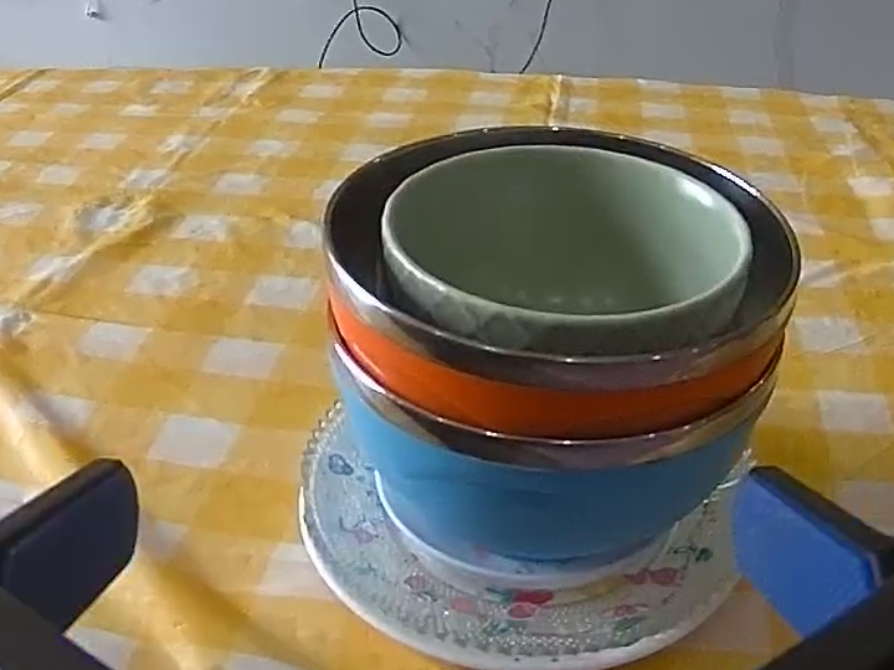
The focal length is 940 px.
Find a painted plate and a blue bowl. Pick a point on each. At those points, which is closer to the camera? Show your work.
Painted plate: pixel (504, 627), depth ≈ 23.5 cm
Blue bowl: pixel (539, 514), depth ≈ 20.9 cm
Comparison: 20.9 < 23.5
Closer: blue bowl
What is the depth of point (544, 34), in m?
1.626
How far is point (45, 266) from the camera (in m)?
0.435
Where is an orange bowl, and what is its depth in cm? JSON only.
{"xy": [477, 402], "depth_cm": 19.7}
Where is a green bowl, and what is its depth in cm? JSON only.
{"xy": [539, 246], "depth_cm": 26.3}
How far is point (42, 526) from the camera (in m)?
0.101
